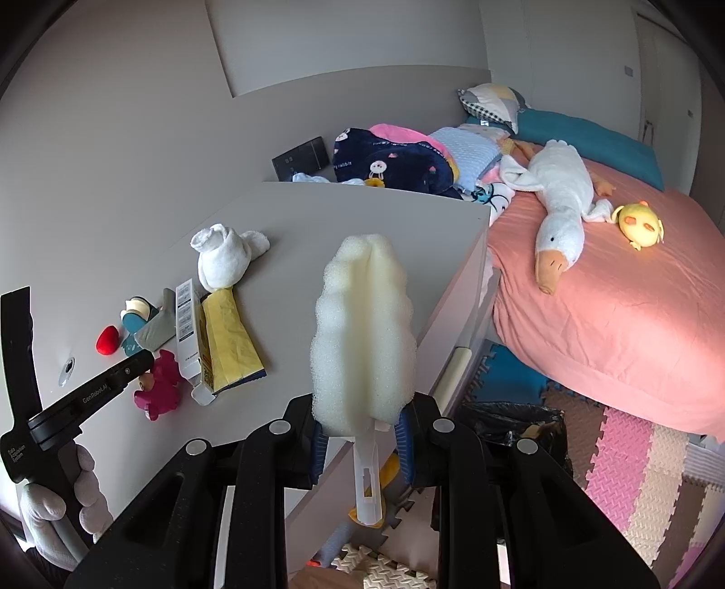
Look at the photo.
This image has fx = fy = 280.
Input: How far should the jaws open to grab the white foam sponge located at (363, 344), in cm? Roughly is fine.
Output: Approximately 3 cm
Input: Range to the white foam sponge located at (363, 344), in cm? Roughly is fine.
Output: Approximately 9 cm
